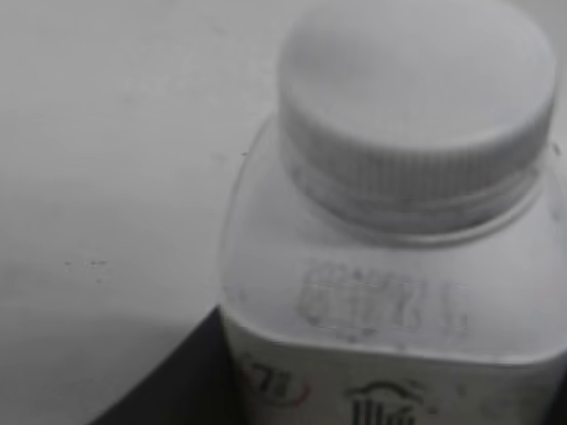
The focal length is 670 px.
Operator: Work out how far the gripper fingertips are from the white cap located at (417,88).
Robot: That's about 0.056m.
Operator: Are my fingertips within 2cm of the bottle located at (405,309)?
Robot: no
